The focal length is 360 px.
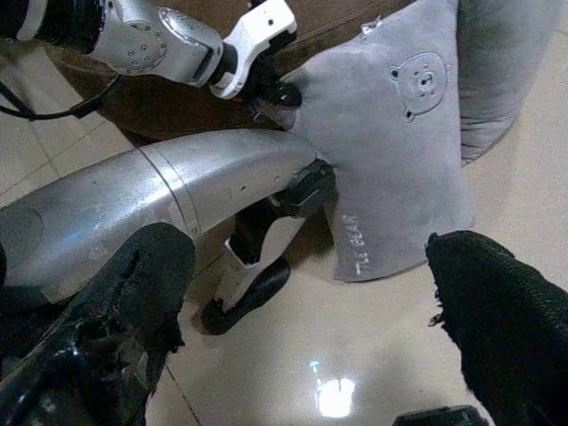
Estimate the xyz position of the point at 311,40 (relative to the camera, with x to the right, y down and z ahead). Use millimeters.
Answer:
(38, -219, 465)

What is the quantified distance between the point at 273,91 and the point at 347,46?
0.094 m

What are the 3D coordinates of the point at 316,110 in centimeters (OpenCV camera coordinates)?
(4.1, -11.9, 43.2)

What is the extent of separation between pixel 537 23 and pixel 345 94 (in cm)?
31.7

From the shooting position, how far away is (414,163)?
488 mm

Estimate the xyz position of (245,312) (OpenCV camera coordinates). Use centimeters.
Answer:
(-6.7, 18.5, 66.0)

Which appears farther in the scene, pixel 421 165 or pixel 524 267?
pixel 421 165

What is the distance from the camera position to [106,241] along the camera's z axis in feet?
0.865

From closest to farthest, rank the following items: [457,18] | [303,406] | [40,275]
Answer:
1. [40,275]
2. [457,18]
3. [303,406]

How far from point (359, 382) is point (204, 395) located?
26.0cm

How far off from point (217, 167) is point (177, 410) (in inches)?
19.12

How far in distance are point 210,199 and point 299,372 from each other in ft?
1.287

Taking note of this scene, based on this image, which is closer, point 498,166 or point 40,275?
point 40,275

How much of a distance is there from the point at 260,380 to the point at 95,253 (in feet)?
1.450

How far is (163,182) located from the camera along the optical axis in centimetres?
30.1

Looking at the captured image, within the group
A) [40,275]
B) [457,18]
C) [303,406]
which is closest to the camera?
[40,275]

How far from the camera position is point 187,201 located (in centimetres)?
31.7

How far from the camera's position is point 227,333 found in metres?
0.649

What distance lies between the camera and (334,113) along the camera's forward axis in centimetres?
42.8

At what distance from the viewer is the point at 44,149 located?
1.185 meters

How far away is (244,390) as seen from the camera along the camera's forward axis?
606 millimetres

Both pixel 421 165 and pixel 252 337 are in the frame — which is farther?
pixel 252 337

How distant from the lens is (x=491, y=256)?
7.8 cm
